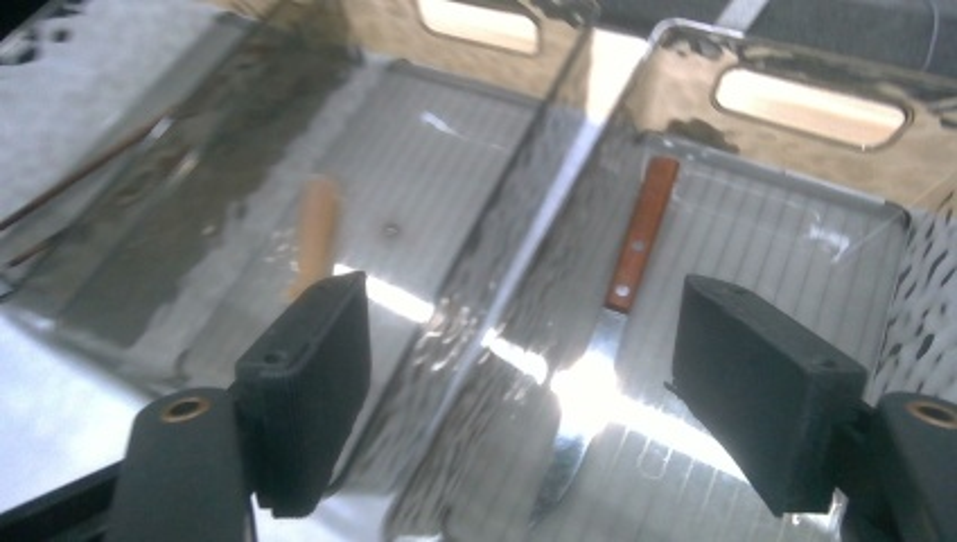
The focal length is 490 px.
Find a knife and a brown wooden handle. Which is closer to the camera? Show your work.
Knife: pixel (583, 385), depth ≈ 24.3 cm
Brown wooden handle: pixel (662, 165), depth ≈ 27.7 cm
Comparison: 24.3 < 27.7
Closer to the camera: knife
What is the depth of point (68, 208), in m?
0.335
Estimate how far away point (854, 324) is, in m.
0.240
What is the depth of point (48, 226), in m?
0.329
